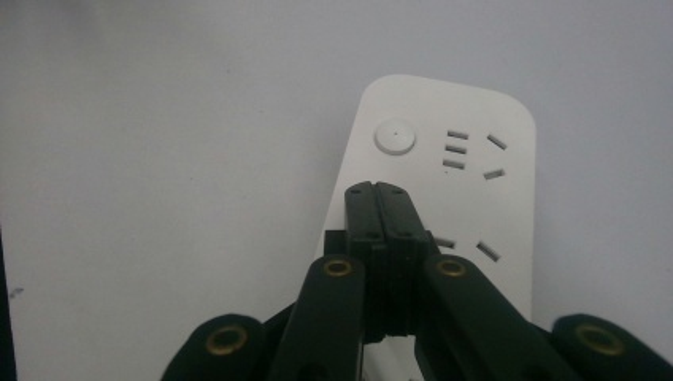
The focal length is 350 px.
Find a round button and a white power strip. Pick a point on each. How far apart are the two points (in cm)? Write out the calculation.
Round button: pixel (394, 137), depth ≈ 12.5 cm
White power strip: pixel (467, 191), depth ≈ 11.8 cm
Difference in the image plane ≈ 3.1 cm
Depth difference = 12.5 - 11.8 = 0.7 cm
Total distance = √(difference in the image plane² + depth difference²) = √(3.1² + 0.7²) = 3.2 cm
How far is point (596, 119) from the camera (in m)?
0.169
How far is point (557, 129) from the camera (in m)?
0.167
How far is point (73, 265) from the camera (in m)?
0.139
